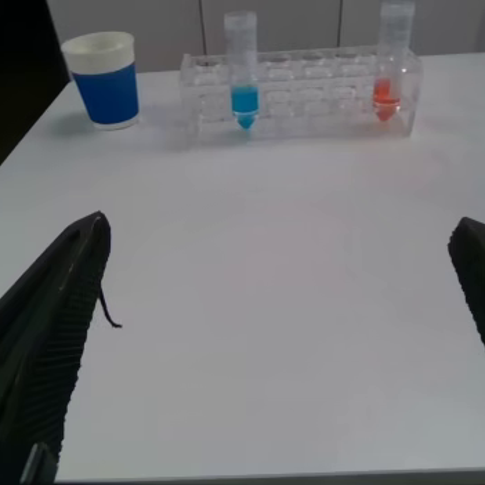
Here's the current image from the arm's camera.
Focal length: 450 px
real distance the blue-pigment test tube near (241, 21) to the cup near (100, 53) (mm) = 150
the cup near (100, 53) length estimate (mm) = 105
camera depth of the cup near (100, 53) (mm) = 455
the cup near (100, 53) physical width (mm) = 62
